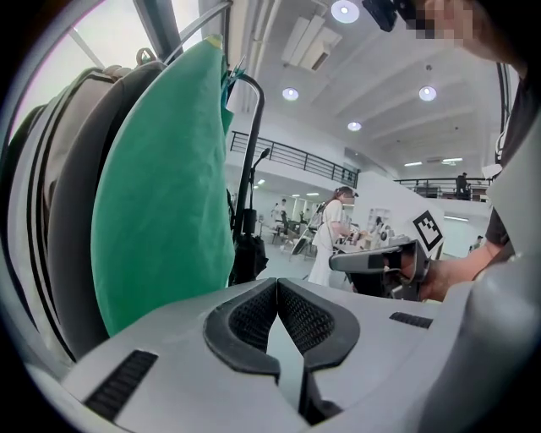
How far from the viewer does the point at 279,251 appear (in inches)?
131.78

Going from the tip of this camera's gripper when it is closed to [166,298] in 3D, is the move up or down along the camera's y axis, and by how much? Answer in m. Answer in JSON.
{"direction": "down", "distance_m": 0.024}

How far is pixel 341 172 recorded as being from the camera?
528.3 centimetres

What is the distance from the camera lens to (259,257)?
0.304 m

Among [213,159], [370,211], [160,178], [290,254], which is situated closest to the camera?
[160,178]

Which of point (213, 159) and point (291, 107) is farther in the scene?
point (291, 107)

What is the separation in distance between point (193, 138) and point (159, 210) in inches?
2.42

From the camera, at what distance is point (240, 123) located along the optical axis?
4328 mm

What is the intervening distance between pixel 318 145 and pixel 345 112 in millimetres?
1804

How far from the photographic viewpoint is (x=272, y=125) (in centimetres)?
447.4

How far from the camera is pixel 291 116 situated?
4.432 meters

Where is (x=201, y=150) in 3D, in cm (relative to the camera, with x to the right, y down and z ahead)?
(-6.0, -5.4, 9.1)

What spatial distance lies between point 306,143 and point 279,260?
461.5cm

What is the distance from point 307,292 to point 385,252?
0.470ft

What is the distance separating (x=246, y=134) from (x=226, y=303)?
216.14 inches

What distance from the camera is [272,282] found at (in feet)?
0.320

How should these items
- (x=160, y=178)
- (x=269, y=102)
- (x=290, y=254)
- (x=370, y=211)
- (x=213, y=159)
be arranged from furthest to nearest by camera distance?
(x=370, y=211), (x=269, y=102), (x=290, y=254), (x=213, y=159), (x=160, y=178)

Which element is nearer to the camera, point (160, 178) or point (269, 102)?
point (160, 178)

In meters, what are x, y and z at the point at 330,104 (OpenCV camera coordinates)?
(2.206, -4.387, 3.806)

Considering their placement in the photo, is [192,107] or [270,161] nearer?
[192,107]

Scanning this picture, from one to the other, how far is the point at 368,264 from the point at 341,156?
6.371m

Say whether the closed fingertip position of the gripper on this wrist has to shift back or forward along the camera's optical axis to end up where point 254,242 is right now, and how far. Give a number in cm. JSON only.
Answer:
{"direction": "forward", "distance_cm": 20.5}

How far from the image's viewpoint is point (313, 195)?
5294mm

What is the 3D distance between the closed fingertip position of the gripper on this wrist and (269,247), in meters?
3.523

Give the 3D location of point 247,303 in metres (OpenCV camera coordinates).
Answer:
(-0.016, 0.053, 0.068)

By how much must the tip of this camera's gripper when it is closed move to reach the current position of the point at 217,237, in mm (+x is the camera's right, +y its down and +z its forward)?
(-59, -34, 1)

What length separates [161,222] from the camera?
73 mm
